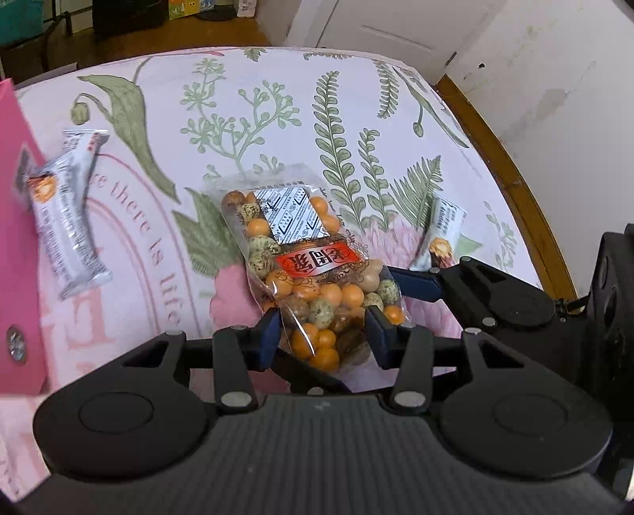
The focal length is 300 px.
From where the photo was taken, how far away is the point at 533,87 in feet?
3.316

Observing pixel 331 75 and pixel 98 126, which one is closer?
pixel 98 126

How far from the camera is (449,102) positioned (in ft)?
4.815

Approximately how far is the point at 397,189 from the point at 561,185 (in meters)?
1.326

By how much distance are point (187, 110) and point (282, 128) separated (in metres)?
0.101

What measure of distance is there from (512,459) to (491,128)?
168.7 cm

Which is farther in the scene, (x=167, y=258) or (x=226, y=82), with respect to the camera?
(x=226, y=82)

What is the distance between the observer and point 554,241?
1.126 m

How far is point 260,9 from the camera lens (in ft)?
3.708

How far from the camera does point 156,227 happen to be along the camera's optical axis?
19.8 centimetres

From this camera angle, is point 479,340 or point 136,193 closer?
point 479,340

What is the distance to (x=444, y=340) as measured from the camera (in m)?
0.092

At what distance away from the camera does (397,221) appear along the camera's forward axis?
27.4cm

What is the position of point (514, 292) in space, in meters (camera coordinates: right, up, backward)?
(0.114, -0.027, -0.146)

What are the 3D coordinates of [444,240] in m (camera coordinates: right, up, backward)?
(0.113, 0.005, -0.256)

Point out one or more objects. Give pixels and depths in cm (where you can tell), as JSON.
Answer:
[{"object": "pink box", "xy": [16, 238]}, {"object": "white snack bar", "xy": [67, 214], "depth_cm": 14.6}]

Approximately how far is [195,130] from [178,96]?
6.1 cm

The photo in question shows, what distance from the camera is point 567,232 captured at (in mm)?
1067
